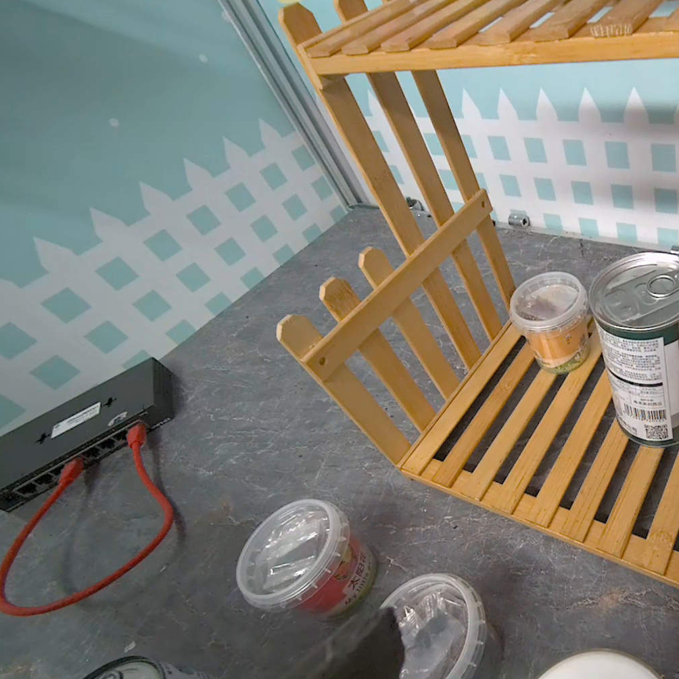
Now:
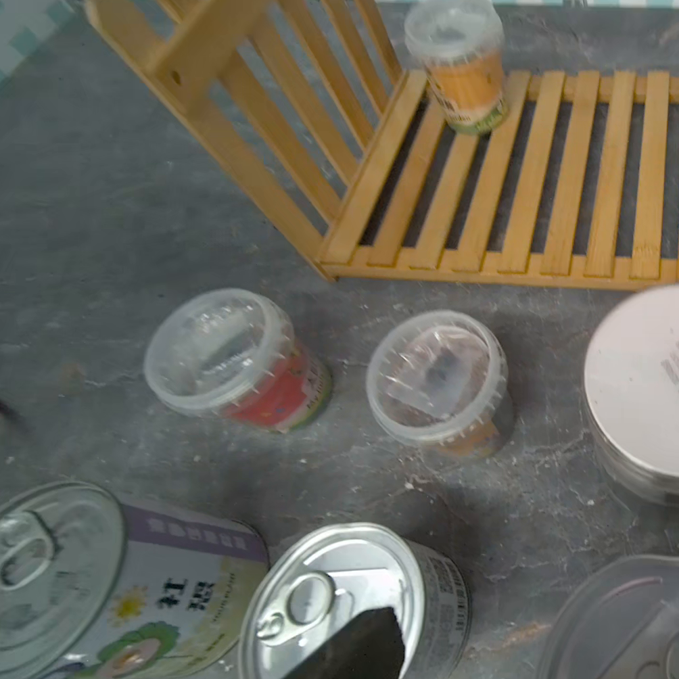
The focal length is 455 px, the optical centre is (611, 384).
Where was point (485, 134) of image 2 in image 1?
[562, 375]
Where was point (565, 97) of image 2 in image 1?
hidden
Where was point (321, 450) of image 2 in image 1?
hidden
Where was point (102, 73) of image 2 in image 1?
[339, 264]
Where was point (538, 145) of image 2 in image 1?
[602, 395]
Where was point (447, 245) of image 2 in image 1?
[496, 478]
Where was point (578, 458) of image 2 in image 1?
out of view
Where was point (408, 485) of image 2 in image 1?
out of view
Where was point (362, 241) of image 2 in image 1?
[436, 456]
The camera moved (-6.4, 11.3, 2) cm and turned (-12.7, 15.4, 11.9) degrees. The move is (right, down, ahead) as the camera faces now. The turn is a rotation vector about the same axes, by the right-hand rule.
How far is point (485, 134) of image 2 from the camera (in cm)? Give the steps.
Match in image 1: (562, 375)
Lens distortion: small, but non-square pixels can throw off triangulation
Estimated depth ≈ 38.9 cm
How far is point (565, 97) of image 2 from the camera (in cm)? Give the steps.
Match in image 1: hidden, so can't triangulate
Estimated depth ≈ 40.6 cm
